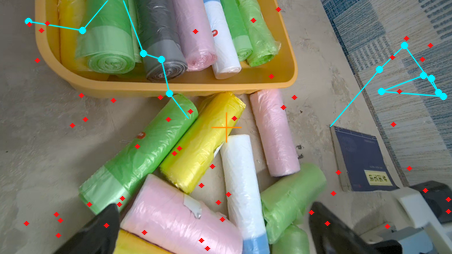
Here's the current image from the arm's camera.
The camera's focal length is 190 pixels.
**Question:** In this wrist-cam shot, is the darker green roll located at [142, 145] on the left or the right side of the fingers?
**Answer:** Left.

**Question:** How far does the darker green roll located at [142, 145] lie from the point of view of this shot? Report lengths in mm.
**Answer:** 211 millimeters.

